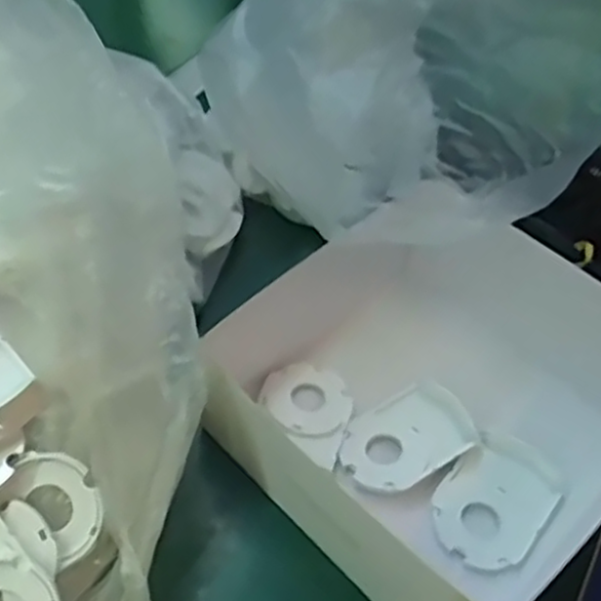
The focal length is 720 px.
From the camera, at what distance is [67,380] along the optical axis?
0.334 m

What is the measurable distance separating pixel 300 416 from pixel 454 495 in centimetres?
10.2

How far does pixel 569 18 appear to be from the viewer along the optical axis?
42.5cm

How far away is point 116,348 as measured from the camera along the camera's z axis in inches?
13.22

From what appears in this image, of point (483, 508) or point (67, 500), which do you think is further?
point (483, 508)

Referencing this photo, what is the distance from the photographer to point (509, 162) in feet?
1.577

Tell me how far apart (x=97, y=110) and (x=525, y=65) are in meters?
0.267

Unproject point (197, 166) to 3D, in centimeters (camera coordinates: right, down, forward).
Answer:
(-7.7, -10.0, 53.2)

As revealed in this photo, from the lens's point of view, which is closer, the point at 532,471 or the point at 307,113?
the point at 307,113

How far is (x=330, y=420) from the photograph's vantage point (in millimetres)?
458

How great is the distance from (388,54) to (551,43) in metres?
0.107

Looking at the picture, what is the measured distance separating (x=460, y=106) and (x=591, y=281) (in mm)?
165

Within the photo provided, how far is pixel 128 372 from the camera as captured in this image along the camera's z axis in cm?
33.9

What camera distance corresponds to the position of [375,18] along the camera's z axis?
40.3cm

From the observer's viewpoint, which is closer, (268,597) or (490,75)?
(268,597)

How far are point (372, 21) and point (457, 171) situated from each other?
142mm

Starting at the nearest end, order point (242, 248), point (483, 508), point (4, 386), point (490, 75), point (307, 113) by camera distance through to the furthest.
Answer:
point (4, 386) → point (307, 113) → point (483, 508) → point (490, 75) → point (242, 248)

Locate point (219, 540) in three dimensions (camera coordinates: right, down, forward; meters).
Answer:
(-0.047, 0.138, 0.415)

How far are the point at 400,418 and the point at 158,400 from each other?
173mm

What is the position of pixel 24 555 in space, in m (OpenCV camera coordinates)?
(-0.127, 0.117, 0.328)

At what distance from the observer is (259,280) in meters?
0.579

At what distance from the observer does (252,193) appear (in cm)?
57.2

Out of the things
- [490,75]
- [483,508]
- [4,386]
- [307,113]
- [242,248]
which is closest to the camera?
[4,386]
